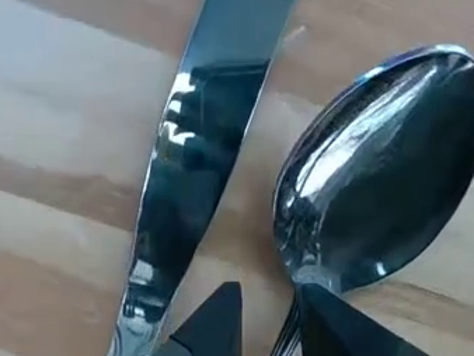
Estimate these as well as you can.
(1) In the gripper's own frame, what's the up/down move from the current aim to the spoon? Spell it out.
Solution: up: thirty-six millimetres
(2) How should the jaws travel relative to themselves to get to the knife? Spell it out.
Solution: left: twenty millimetres, up: thirty-five millimetres, forward: three millimetres
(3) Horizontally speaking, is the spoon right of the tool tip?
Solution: yep
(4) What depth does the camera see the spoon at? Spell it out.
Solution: ninety-six millimetres
